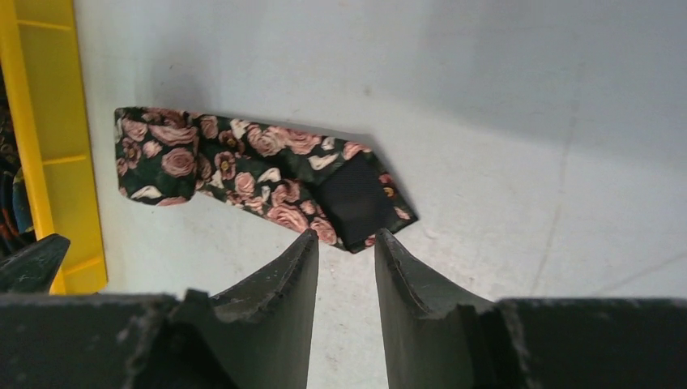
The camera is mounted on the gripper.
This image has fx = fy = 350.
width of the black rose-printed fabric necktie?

~7 cm

